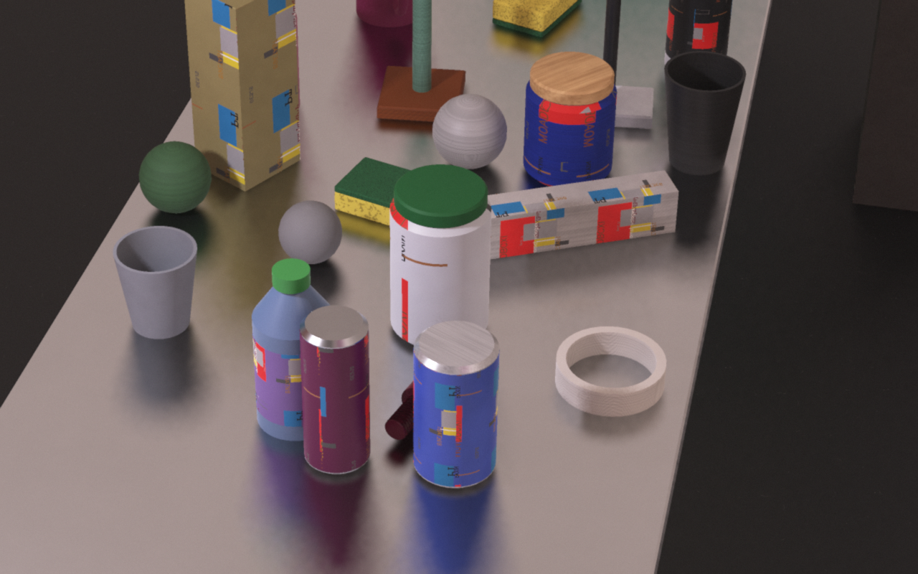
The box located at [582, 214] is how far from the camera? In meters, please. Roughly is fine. 1.9
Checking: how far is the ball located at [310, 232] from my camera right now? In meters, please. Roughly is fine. 1.9
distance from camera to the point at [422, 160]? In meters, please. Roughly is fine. 2.1
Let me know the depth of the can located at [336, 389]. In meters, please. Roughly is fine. 1.7
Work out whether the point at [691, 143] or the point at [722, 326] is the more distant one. point at [722, 326]
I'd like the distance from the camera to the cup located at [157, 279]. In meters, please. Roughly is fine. 1.8
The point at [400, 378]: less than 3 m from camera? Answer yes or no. Yes
